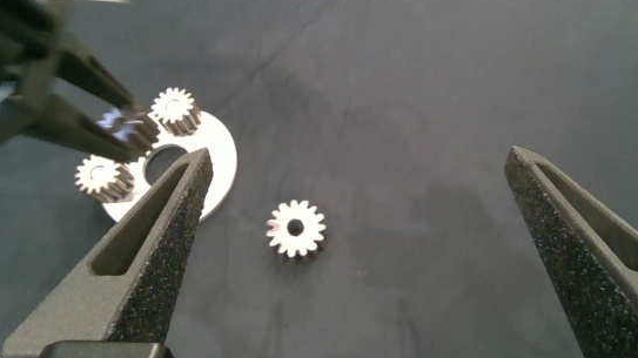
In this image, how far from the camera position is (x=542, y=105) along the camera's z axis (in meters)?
0.399

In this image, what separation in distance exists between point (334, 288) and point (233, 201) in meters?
0.127

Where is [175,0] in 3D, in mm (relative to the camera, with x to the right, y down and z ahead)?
(-185, -232, 492)

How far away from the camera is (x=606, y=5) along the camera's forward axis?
0.452 meters

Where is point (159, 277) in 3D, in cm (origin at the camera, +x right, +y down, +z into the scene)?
(-3.6, 2.2, 8.6)

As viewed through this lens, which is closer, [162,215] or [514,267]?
[162,215]

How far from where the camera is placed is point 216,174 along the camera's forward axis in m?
0.378

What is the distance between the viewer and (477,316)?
318 mm

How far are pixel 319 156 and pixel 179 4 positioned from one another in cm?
28.9

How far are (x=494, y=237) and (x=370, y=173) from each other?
128mm

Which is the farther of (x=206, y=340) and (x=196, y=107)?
(x=196, y=107)

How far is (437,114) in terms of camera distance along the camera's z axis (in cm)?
40.0

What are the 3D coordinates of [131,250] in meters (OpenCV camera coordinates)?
(-0.043, 0.017, 0.088)

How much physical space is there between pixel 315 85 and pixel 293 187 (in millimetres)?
125

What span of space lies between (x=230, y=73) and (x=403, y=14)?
0.221 m

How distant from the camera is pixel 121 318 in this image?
0.070 meters

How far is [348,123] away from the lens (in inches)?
15.79

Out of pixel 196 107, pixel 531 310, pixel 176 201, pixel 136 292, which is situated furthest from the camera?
pixel 196 107

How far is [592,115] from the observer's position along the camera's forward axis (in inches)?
15.42

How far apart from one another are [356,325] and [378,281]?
0.138 ft

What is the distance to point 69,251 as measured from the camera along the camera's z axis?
1.177ft

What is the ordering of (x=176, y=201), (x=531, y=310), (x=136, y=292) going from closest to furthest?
(x=136, y=292) < (x=176, y=201) < (x=531, y=310)
